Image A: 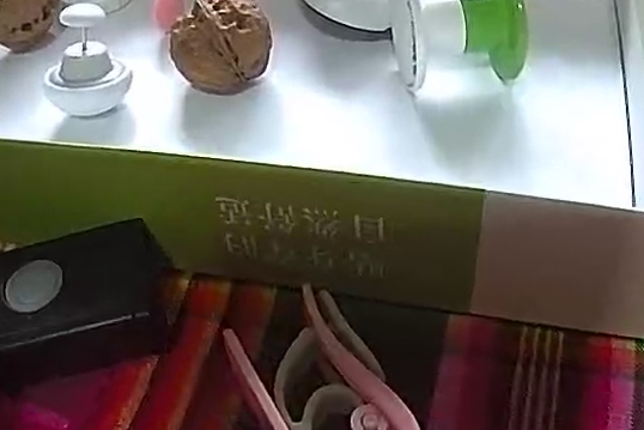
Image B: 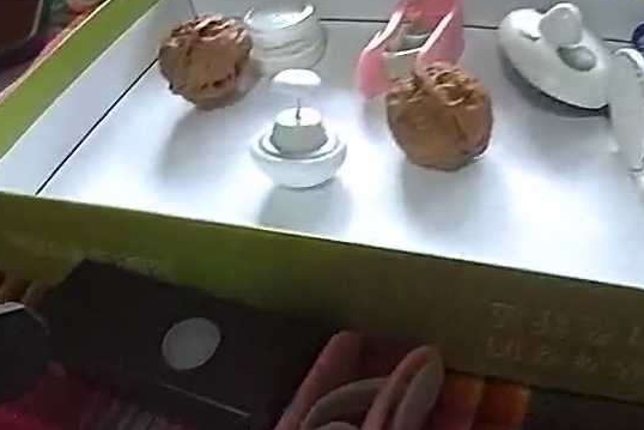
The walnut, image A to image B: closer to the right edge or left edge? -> right edge
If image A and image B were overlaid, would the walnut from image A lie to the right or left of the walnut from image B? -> left
